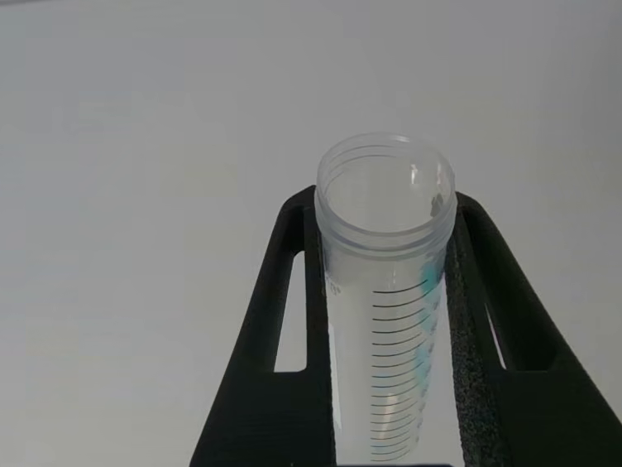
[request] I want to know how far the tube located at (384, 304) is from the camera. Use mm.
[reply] 121
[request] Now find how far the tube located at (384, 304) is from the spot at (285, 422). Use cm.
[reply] 5.3
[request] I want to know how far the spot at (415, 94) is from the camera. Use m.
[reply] 0.383
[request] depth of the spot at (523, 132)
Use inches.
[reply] 14.8
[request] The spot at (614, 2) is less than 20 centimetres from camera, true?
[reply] no
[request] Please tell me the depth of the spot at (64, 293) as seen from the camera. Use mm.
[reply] 404
